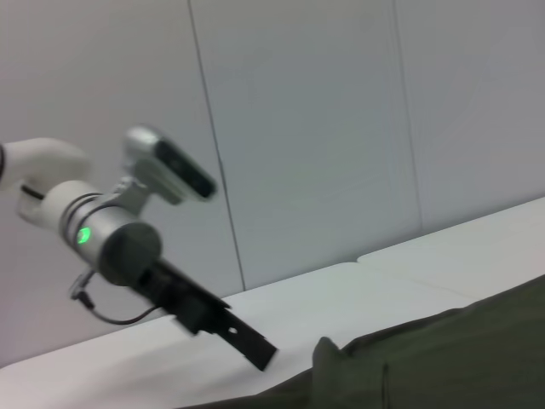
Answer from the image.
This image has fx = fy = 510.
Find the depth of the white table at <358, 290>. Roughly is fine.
That's 31 inches.

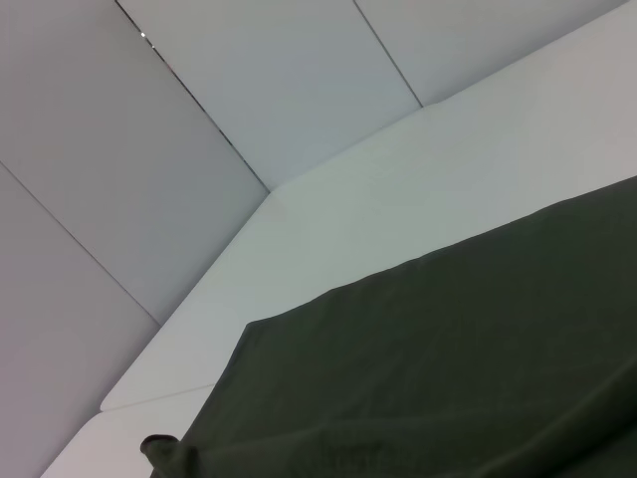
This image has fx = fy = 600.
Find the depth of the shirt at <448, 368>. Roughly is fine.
That's 17 inches.

